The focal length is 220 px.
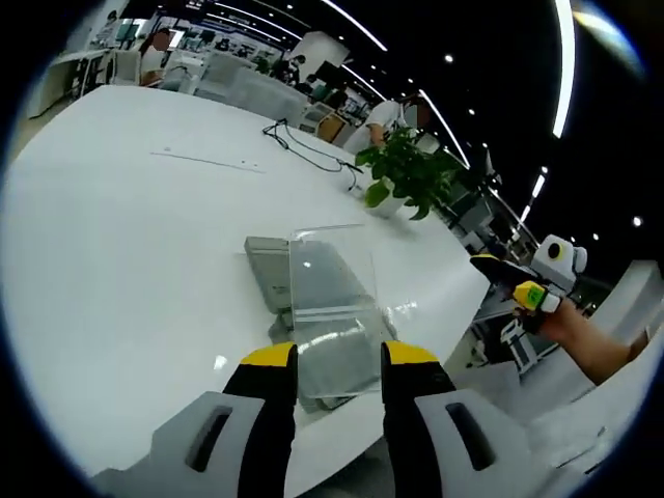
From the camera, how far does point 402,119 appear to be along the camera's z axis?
140.9cm

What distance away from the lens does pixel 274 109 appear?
3.162 feet

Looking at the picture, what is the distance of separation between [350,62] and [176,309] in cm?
636.2

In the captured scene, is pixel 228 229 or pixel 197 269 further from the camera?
pixel 228 229

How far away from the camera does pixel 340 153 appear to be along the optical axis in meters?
1.19

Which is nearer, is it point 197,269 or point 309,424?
point 309,424

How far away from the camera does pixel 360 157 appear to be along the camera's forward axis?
0.65 m

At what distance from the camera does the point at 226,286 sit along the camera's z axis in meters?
0.24

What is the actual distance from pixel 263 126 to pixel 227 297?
2.639 feet

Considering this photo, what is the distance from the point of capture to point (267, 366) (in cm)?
8.1

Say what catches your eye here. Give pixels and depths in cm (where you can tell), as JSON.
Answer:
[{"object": "box", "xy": [272, 272], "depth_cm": 27.1}, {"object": "clear divider", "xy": [330, 296]}]

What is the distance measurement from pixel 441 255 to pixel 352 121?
475.6cm

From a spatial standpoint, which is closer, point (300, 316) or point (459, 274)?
point (300, 316)

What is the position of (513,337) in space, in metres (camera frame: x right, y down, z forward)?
(1.823, 0.935, 1.563)

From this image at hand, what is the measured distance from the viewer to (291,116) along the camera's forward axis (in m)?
1.03

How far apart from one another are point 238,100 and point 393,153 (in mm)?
824

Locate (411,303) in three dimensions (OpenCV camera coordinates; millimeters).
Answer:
(172, 130, 474)

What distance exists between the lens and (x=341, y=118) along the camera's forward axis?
4299mm
